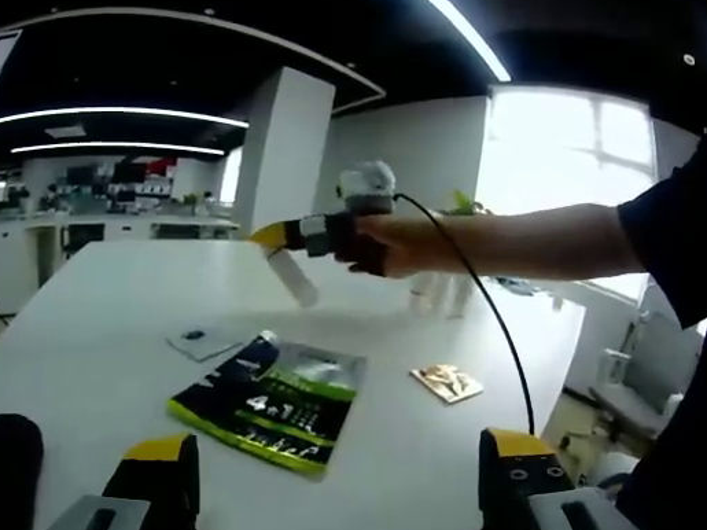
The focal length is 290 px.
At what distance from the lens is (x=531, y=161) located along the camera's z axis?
6.864ft

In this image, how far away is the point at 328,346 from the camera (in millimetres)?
307

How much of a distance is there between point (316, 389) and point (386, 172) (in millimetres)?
279

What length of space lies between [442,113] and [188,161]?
451.4 centimetres

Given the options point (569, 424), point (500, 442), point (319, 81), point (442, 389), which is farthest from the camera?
point (319, 81)

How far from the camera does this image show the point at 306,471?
0.427 ft

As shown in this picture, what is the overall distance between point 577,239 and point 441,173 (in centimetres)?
270.9

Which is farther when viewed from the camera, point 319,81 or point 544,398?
point 319,81

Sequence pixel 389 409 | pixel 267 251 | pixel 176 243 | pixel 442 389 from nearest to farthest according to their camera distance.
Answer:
pixel 389 409 < pixel 442 389 < pixel 267 251 < pixel 176 243

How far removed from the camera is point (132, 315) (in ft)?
0.891

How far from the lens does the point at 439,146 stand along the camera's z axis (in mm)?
2726

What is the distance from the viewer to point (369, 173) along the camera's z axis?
0.369 m

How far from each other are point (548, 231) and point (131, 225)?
2430 millimetres

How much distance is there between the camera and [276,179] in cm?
281.4

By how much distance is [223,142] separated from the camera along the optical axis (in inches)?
192.90

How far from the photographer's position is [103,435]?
0.101 metres

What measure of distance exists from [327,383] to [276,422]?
0.218 feet

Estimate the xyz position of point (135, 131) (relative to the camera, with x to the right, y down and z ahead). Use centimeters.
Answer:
(-374.2, -255.6, 367.1)

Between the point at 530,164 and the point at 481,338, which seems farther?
the point at 530,164

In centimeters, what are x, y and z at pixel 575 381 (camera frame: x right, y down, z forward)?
(181.5, 83.9, 168.7)

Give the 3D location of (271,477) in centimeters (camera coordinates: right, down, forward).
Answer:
(-4.3, 11.2, 12.1)

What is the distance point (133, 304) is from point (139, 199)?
486.2 cm

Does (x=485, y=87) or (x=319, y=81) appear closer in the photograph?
(x=485, y=87)
